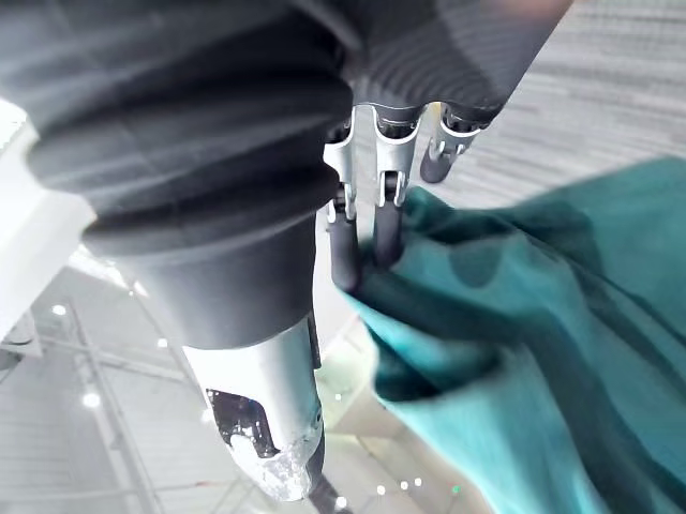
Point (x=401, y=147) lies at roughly 124 mm from the camera.
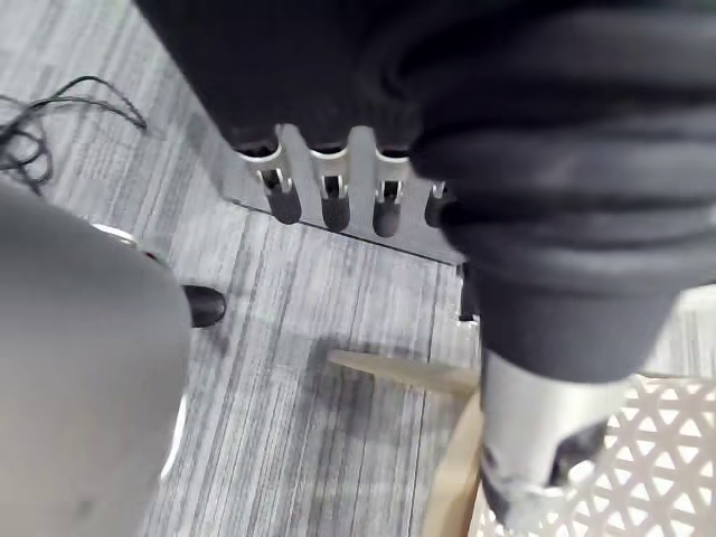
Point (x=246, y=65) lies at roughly 69 mm from the camera.
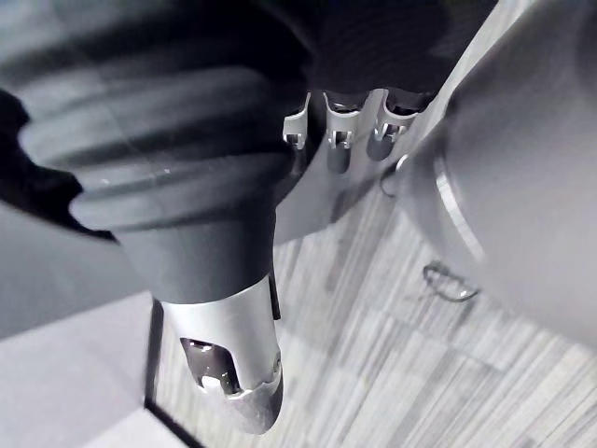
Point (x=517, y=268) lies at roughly 100 mm from the camera.
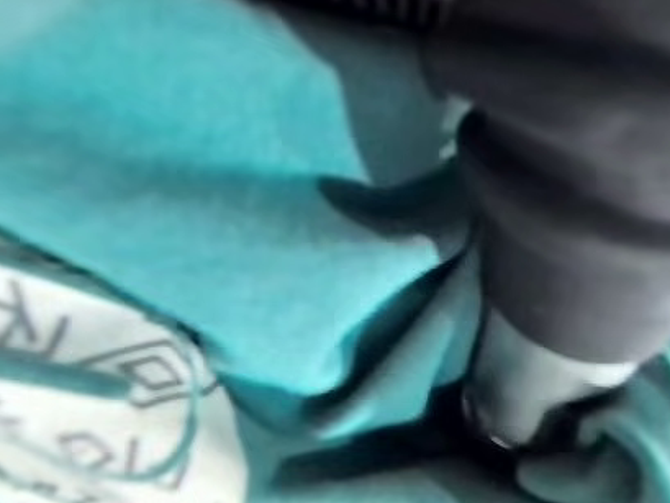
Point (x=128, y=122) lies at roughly 68 mm from the camera.
